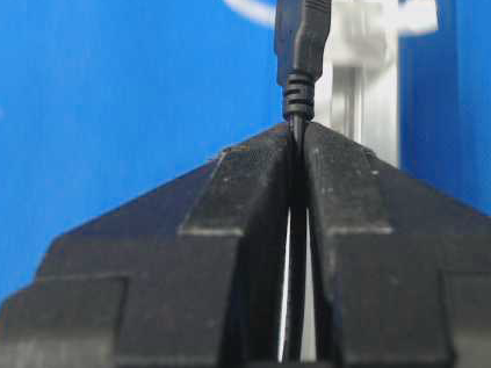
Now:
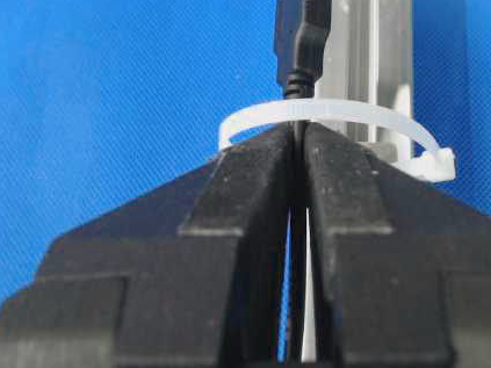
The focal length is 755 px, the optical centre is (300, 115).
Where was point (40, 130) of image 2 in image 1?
[49, 3]
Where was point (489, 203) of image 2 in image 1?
[471, 70]
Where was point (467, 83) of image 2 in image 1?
out of view
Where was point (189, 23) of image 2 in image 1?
out of view
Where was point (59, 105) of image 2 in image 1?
out of view
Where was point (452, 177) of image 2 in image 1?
[434, 24]
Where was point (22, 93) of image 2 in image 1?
out of view
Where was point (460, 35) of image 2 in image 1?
out of view
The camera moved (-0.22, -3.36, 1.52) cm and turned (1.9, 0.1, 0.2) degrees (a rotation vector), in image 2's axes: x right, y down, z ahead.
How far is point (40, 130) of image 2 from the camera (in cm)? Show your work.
Match in image 1: (49, 3)
Lens distortion: small
With the camera's turn undone = (49, 3) rotated by (-1.9, -0.1, -0.2) degrees = (48, 29)
Shift in y = 29 - 130 = -101 px
Pixels from centre = 29 - 115 = -86 px
Depth = (focal length · move down - pixels from centre · move ahead) / shift = (755 · (-3.36) - (-86) · 1.52) / (-101) = (-2536.8 - (-130.72)) / (-101) = -2406.08 / (-101) = 23.8 cm
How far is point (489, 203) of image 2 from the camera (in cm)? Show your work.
Match in image 1: (471, 70)
Lens distortion: small
With the camera's turn undone = (471, 70) rotated by (-1.9, -0.1, -0.2) degrees = (469, 95)
Shift in y = 95 - 203 = -108 px
Pixels from centre = 95 - 115 = -20 px
Depth = (focal length · move down - pixels from centre · move ahead) / shift = (755 · (-3.36) - (-20) · 1.52) / (-108) = (-2536.8 - (-30.4)) / (-108) = -2506.4 / (-108) = 23.2 cm
